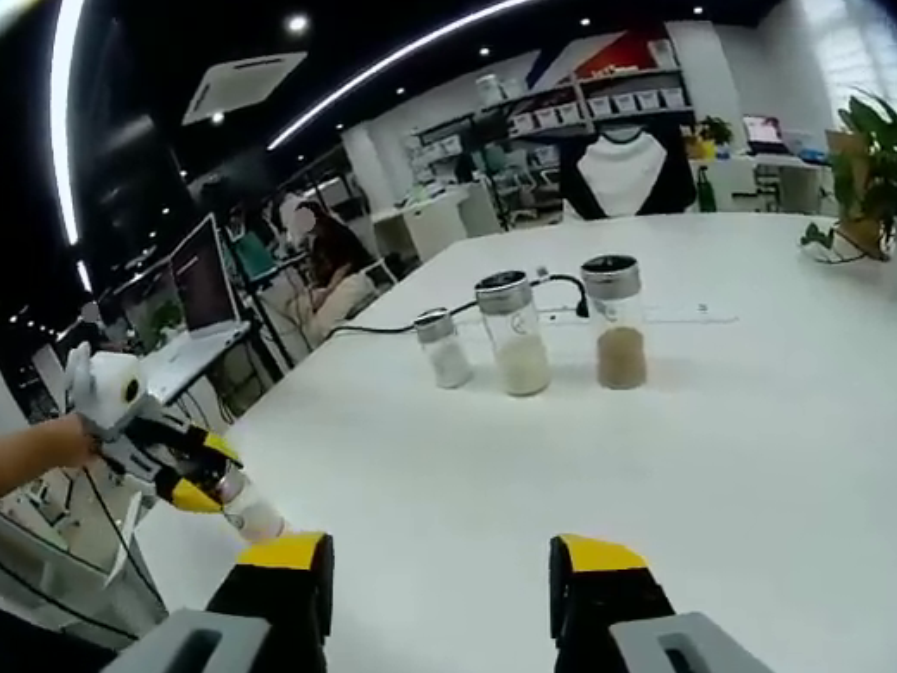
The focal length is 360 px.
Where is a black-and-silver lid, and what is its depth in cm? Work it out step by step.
Position in the image: (504, 290)
Edge pixels: (476, 300), (530, 286)
Size in the image = √((530 - 476)² + (300 - 286)²) = 56 px
Physical size ≈ 5.2 cm
Depth = focal length × physical size / size in the image = 360 × 5.2 / 56 = 33.4 cm
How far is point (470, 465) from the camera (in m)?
0.322
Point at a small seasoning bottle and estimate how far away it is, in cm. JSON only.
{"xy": [435, 328], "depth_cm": 39.7}
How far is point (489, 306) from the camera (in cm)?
33.4
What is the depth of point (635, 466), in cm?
25.2
